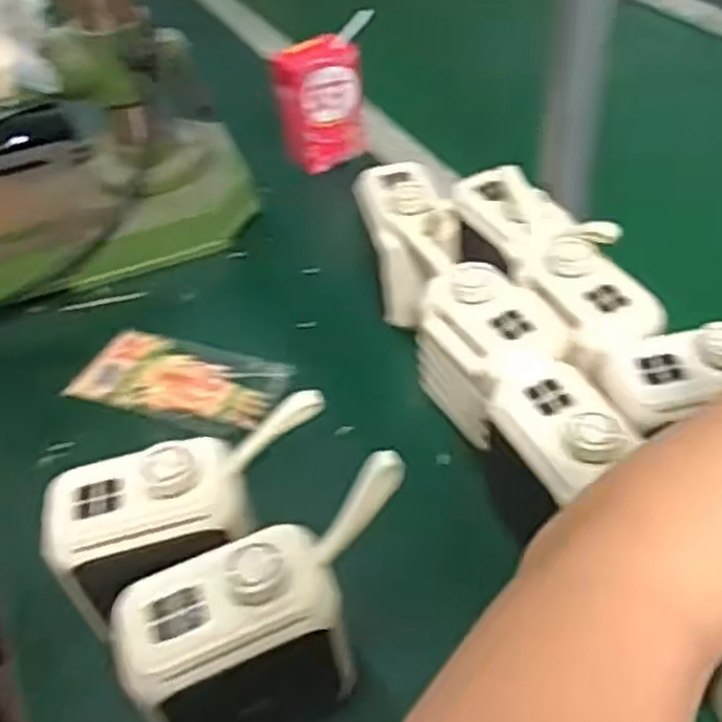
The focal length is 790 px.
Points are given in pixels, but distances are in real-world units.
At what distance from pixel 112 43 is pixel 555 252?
0.369 m

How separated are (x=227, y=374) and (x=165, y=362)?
51mm

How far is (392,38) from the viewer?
5.206 ft

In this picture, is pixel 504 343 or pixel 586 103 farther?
pixel 586 103

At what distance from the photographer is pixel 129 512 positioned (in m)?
0.376

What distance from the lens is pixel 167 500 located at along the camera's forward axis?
0.372 m

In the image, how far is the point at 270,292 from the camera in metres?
0.615

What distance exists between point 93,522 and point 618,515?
9.89 inches

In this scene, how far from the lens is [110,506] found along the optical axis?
379 mm

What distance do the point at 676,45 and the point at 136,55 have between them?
728 millimetres

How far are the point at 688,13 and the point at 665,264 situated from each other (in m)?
0.368

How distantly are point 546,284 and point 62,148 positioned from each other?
499 mm

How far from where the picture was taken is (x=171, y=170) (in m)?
0.682

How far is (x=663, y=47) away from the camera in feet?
3.297

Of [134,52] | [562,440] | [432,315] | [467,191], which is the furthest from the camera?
[134,52]

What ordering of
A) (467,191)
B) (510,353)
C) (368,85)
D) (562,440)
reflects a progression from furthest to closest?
(368,85), (467,191), (510,353), (562,440)

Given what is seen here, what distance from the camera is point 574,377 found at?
400 mm

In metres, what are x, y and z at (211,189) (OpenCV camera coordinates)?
(-0.134, -0.154, 0.709)

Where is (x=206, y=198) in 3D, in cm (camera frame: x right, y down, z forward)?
(-13.7, -14.5, 70.7)

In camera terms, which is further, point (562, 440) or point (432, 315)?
point (432, 315)

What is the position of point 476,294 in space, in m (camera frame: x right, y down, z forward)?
(0.066, -0.038, 0.449)

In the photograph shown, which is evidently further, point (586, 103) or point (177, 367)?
point (177, 367)

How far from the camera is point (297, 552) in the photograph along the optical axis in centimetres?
34.0
